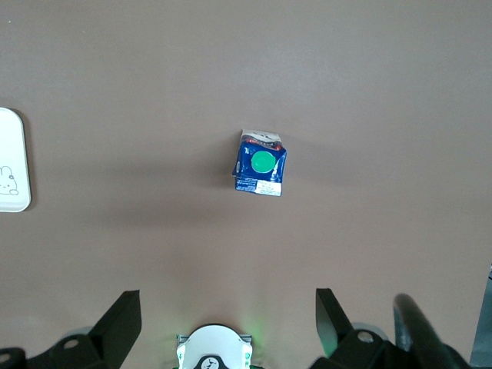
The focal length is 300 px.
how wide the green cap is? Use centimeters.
3.5

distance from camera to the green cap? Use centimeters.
43.8

